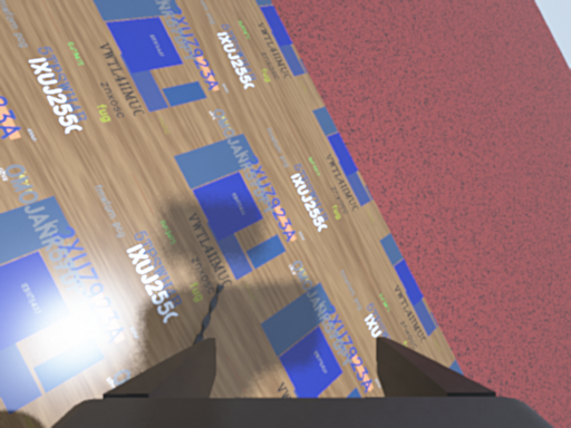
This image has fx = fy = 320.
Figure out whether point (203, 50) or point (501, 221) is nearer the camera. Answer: Point (203, 50).
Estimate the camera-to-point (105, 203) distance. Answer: Approx. 30.8 cm.
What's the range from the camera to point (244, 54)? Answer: Approx. 42.0 cm.
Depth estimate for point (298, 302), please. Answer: Approx. 37.4 cm.
